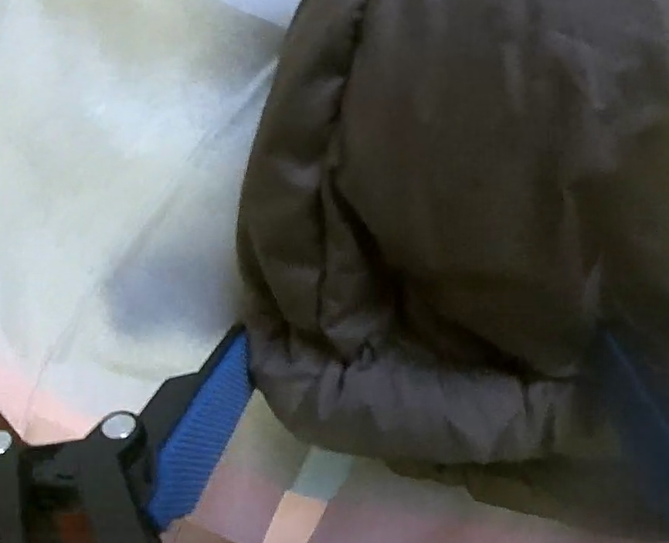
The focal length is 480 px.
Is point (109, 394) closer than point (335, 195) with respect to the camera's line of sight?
No

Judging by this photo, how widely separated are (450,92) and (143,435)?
0.300ft

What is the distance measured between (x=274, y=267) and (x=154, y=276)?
0.152 ft

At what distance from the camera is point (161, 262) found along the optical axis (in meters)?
0.14

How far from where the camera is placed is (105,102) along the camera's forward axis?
121 millimetres

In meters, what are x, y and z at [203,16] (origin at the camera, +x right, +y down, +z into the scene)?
(-0.039, -0.067, 0.114)

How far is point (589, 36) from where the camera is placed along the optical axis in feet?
0.24

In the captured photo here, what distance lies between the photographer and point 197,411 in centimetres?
9.7

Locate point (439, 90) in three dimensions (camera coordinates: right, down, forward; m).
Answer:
(0.020, -0.036, 0.087)

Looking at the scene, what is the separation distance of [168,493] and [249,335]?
5.3 cm

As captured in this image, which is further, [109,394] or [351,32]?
[109,394]

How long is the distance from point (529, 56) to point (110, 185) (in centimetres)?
11.6

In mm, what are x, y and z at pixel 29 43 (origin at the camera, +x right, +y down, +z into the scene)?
(-99, -64, 113)

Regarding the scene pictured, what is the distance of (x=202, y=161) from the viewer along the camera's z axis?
127 millimetres

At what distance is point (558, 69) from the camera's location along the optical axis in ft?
0.26

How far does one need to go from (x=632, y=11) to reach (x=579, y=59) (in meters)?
0.02

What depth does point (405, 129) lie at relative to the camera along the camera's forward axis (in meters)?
0.09

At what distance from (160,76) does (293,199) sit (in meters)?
0.06

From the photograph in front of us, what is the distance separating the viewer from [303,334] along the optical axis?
0.12m

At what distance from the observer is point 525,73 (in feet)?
0.26

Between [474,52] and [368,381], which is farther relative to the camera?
[368,381]
